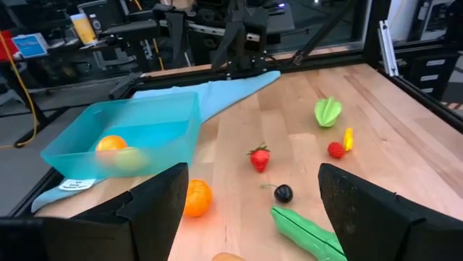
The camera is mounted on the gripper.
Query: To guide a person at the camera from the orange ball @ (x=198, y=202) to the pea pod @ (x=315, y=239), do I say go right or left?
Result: Right
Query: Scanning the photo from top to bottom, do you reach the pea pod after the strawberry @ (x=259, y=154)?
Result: Yes
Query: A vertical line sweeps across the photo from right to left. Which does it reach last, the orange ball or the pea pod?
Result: The orange ball
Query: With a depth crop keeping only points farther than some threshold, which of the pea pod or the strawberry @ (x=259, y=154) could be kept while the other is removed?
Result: The strawberry
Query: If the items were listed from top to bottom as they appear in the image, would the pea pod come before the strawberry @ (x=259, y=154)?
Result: No
